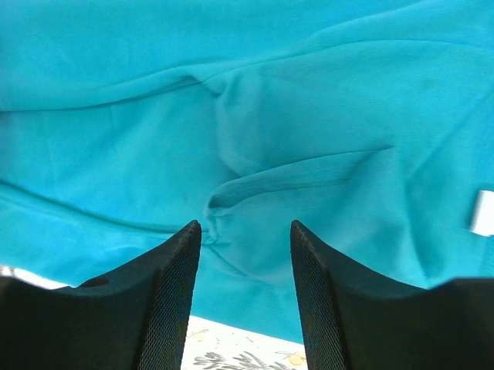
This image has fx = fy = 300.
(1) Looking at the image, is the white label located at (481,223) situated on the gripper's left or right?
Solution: For alignment with the white label located at (481,223), the direction of travel is right.
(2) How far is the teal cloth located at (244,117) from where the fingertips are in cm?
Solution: The gap between the jaw tips and the teal cloth located at (244,117) is about 8.7 centimeters.
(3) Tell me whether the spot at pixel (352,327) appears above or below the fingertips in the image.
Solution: The spot at pixel (352,327) appears below the fingertips in the image.
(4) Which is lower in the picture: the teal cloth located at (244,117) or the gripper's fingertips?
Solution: The gripper's fingertips are lower in the picture.
